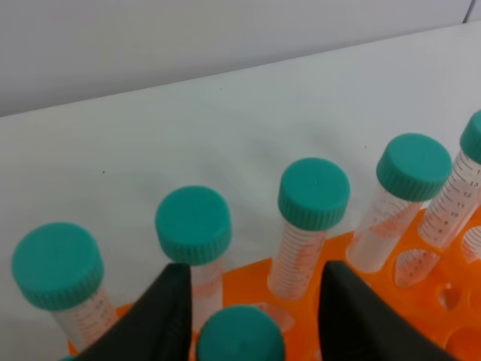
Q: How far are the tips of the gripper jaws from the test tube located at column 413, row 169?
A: I estimate 0.059 metres.
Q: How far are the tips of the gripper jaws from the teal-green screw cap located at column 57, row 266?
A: I estimate 0.051 metres.
